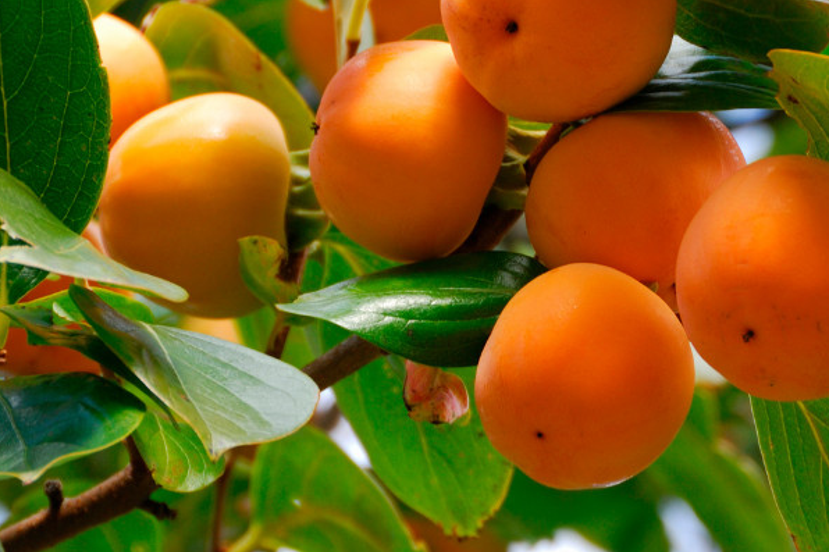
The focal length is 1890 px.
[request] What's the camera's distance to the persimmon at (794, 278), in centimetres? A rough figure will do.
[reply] 45 cm
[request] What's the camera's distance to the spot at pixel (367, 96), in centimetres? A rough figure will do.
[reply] 52 cm
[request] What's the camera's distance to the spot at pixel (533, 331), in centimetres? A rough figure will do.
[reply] 46 cm
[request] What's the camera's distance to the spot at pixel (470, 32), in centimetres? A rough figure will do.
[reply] 49 cm
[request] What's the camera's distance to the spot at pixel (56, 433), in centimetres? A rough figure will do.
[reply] 47 cm
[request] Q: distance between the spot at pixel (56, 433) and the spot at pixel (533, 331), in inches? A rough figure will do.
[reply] 5 in
